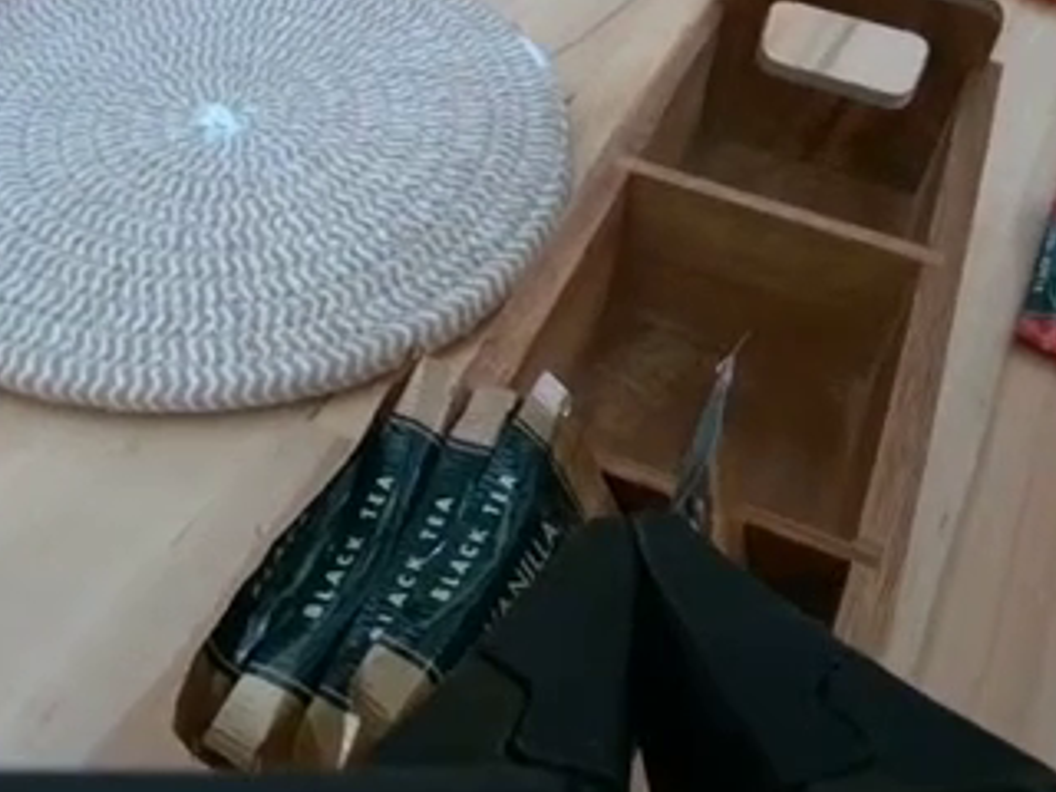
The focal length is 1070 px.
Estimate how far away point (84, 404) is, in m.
0.232
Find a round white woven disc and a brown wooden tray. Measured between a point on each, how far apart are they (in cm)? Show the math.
Round white woven disc: pixel (196, 176), depth ~ 27.8 cm
Brown wooden tray: pixel (770, 212), depth ~ 22.2 cm
Gap across the image ~ 13.8 cm
Depth gap = 27.8 - 22.2 = 5.6 cm
Distance = sqrt(gap across the image**2 + depth gap**2) = sqrt(13.8**2 + 5.6**2) = 14.9 cm
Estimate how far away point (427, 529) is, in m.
0.139
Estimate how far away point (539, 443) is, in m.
0.152
